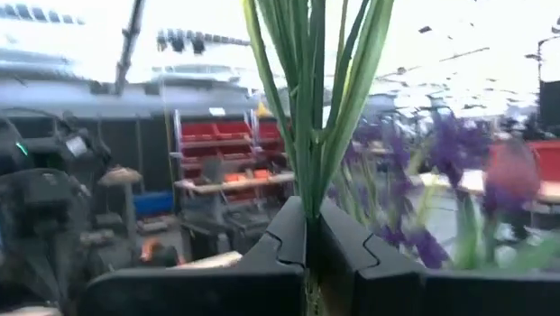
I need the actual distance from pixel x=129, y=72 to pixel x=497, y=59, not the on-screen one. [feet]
About 14.6 feet
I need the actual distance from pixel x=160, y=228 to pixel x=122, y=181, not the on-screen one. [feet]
About 5.0 feet
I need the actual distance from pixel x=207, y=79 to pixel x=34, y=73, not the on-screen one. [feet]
About 6.8 feet
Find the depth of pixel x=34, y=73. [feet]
About 11.7 feet
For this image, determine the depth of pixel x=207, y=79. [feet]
About 13.1 feet
